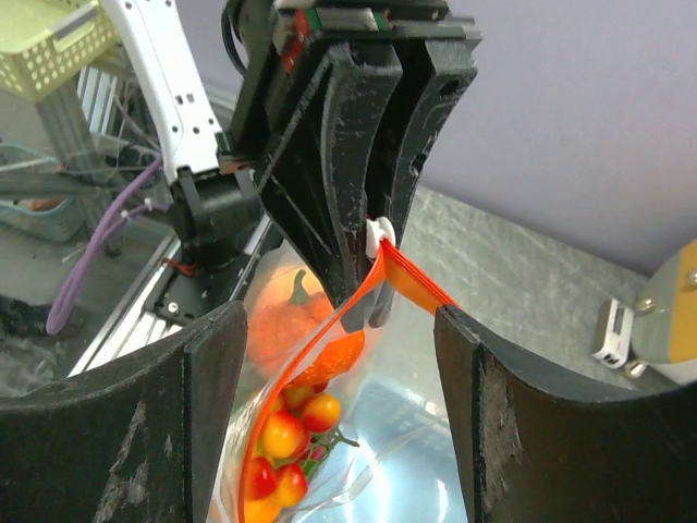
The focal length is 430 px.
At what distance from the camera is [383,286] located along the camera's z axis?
182mm

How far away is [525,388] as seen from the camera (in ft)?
0.245

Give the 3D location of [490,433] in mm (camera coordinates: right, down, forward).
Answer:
(29, 37, 91)

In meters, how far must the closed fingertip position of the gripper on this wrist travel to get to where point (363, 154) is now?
0.054

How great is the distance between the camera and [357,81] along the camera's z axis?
12.6 cm

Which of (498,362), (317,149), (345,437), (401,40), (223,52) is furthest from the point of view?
(223,52)

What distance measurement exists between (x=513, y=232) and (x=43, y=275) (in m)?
1.307

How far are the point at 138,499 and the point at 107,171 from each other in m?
1.178

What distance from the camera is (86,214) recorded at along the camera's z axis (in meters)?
1.175

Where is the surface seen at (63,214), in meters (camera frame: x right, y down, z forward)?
(-0.838, -0.127, 1.212)

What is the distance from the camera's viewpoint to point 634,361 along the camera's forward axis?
0.585 meters

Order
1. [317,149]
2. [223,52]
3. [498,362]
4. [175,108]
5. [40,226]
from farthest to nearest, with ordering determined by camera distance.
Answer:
[40,226], [223,52], [175,108], [317,149], [498,362]

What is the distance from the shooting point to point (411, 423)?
1.436 ft

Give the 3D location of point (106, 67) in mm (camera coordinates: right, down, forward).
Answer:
(-401, -306, 678)

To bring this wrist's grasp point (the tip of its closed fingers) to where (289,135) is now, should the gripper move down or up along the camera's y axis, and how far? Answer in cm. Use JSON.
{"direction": "up", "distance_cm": 6.3}

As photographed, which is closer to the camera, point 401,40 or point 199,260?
point 401,40

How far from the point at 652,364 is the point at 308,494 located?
456mm

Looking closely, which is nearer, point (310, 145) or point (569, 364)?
point (310, 145)

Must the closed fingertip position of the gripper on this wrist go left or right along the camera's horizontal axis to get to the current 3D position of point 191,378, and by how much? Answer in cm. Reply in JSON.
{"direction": "left", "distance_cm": 3.2}

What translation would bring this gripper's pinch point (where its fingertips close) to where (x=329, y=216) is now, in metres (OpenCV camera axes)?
(-0.008, -0.034, 0.027)

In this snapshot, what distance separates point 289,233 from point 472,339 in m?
0.118

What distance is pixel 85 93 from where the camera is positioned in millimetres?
1059

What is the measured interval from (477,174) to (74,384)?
68.1 cm

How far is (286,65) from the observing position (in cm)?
13.6

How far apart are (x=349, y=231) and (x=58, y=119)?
1013mm

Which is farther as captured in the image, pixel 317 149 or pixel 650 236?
pixel 650 236

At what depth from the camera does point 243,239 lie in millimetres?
531
